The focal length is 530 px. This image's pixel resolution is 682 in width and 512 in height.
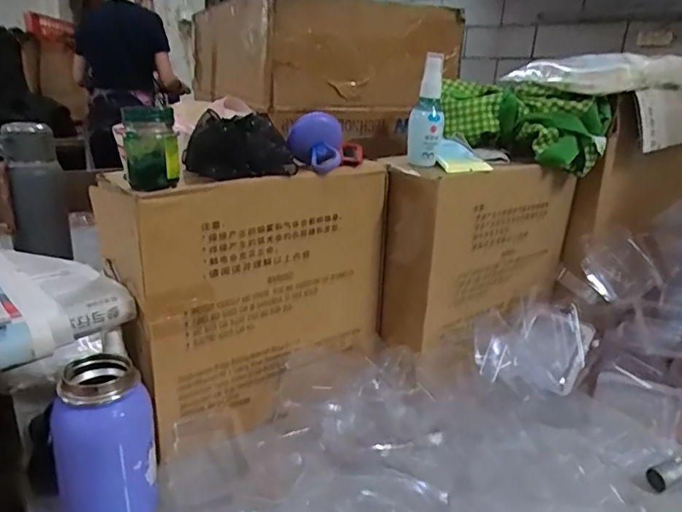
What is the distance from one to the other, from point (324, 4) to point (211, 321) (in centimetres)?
48.2

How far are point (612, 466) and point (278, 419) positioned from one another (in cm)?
35.0

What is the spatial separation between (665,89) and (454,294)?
0.411m

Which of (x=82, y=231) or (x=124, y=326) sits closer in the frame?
(x=124, y=326)

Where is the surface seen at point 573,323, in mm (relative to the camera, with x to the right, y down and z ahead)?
(272, 79, 626)

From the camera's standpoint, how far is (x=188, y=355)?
517 millimetres

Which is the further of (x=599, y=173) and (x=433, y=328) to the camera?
(x=599, y=173)

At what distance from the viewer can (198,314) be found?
508mm

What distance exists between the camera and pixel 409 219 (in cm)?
60.3

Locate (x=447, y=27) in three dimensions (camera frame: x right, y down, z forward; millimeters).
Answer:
(167, -357, 835)

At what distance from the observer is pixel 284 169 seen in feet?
1.706

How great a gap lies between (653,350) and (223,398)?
49.5 centimetres

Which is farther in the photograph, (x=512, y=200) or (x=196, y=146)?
(x=512, y=200)

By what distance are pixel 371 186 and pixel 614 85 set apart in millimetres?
314

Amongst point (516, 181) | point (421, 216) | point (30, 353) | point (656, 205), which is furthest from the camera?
point (656, 205)

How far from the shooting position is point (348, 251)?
24.00 inches

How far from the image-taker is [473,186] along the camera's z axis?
603 mm

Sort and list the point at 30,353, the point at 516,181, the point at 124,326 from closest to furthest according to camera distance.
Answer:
1. the point at 30,353
2. the point at 124,326
3. the point at 516,181

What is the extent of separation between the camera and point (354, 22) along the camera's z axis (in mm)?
775

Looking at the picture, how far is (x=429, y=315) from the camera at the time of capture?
24.52 inches

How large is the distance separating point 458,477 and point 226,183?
38.0 centimetres

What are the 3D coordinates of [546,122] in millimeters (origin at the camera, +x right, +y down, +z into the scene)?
(250, -163, 652)

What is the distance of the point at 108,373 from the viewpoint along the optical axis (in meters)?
0.445
